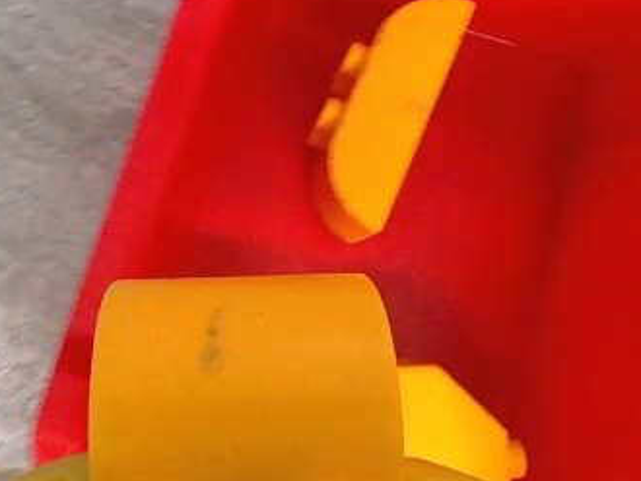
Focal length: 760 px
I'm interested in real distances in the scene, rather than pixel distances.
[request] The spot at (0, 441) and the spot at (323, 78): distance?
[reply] 13.5cm
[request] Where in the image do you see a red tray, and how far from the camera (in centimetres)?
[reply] (168, 142), 13.5cm
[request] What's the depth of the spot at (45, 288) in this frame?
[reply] 20.5cm
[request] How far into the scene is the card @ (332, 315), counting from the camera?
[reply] This image doesn't seem to have a card in it.
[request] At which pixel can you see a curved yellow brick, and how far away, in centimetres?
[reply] (241, 414), 7.3cm
